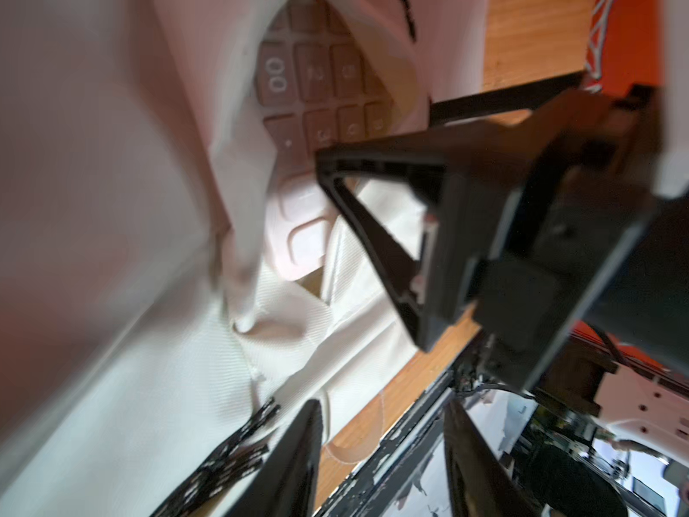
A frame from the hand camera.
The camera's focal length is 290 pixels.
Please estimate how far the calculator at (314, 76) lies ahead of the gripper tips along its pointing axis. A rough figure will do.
8 centimeters.

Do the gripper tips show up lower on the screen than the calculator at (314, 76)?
Yes.

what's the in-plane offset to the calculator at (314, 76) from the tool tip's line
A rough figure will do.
3 centimeters to the left, 9 centimeters up.

